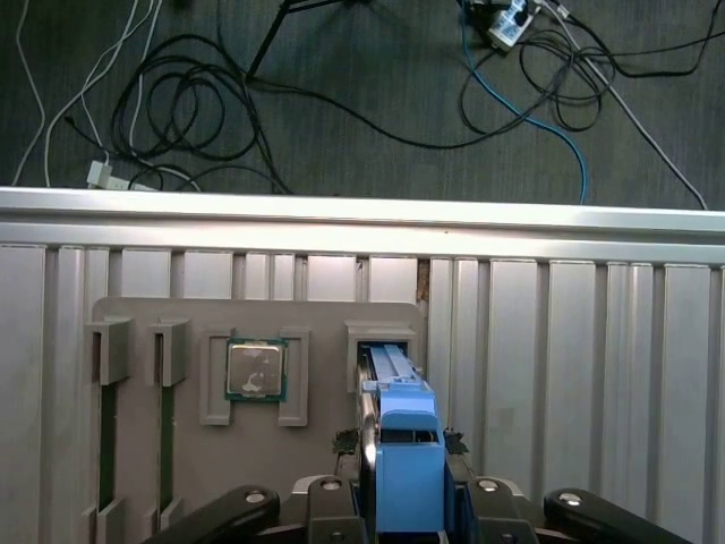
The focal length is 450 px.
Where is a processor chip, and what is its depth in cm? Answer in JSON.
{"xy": [255, 362], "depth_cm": 26.7}
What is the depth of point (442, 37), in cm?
112.2
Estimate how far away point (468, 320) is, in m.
0.292
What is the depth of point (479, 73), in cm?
112.8
